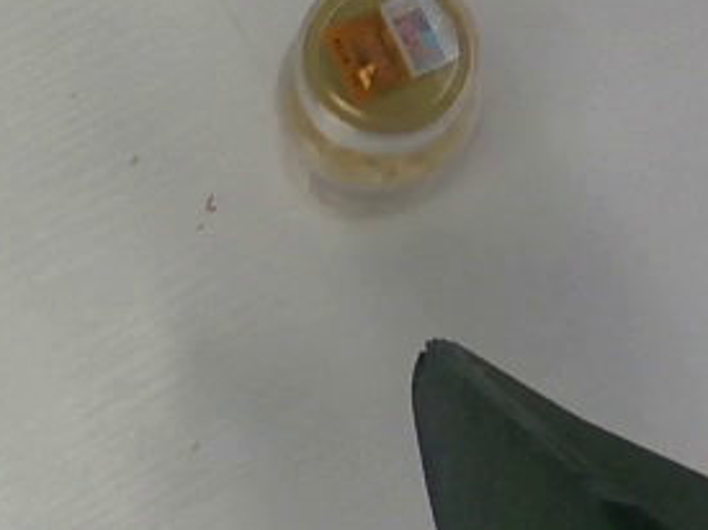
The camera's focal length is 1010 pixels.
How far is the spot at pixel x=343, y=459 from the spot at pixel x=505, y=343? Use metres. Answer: About 0.059 metres apart.
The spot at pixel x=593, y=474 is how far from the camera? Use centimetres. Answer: Maybe 9.8 centimetres.
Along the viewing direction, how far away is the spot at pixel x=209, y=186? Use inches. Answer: About 12.2 inches from the camera.
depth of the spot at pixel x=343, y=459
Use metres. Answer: The camera is 0.305 metres from the spot at pixel x=343, y=459.
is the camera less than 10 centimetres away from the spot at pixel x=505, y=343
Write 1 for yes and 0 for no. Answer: 0
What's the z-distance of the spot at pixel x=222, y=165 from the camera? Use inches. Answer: That's 12.2 inches.
